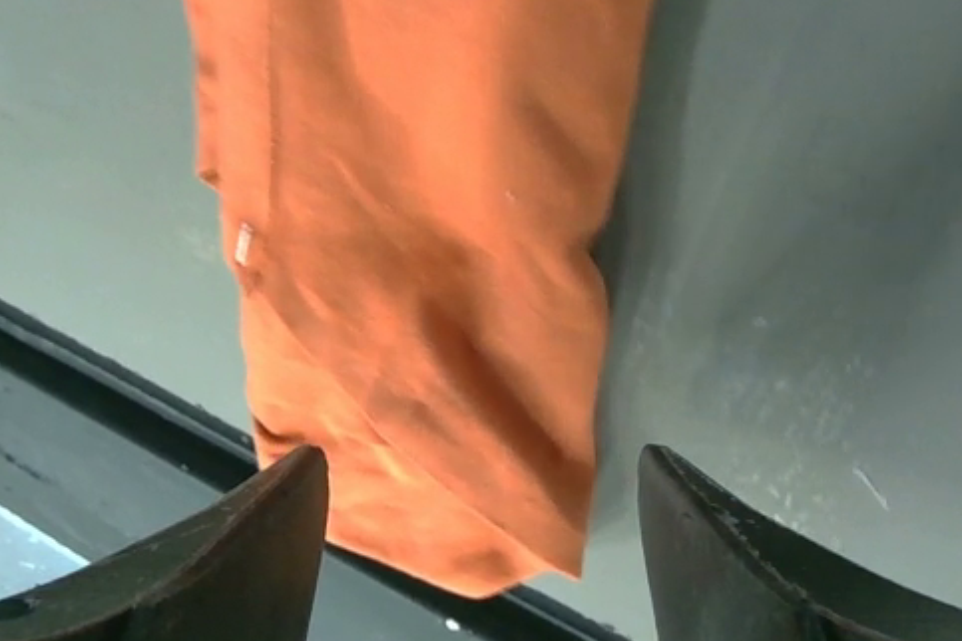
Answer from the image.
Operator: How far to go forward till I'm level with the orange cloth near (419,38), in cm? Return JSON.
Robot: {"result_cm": 3.5}
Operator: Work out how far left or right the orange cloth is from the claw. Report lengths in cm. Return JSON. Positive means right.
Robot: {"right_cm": -0.9}
